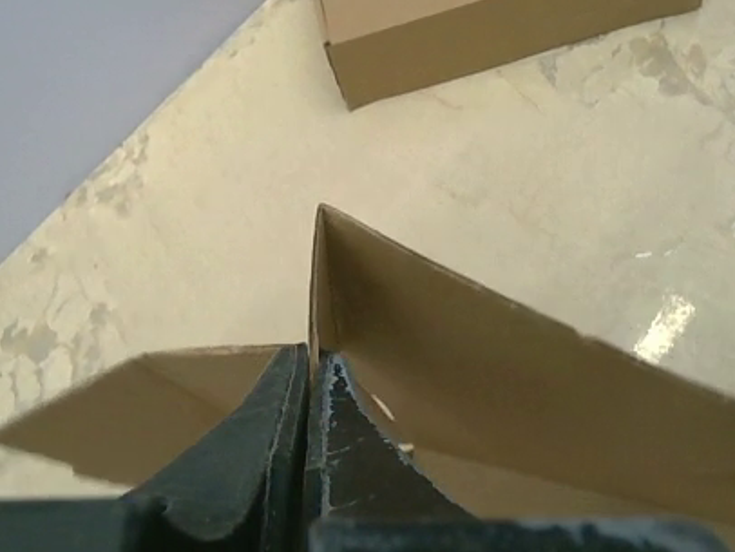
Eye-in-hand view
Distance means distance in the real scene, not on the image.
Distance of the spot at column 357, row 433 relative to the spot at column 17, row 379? 452 mm
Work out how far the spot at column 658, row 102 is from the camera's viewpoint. 465 mm
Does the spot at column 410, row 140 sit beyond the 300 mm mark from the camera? yes
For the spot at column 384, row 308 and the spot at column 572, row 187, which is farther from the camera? the spot at column 572, row 187
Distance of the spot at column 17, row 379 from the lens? 479 mm
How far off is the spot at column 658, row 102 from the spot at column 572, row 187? 86 mm
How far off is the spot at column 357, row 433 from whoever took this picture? 98 mm
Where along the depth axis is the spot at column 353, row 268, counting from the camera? 173 mm
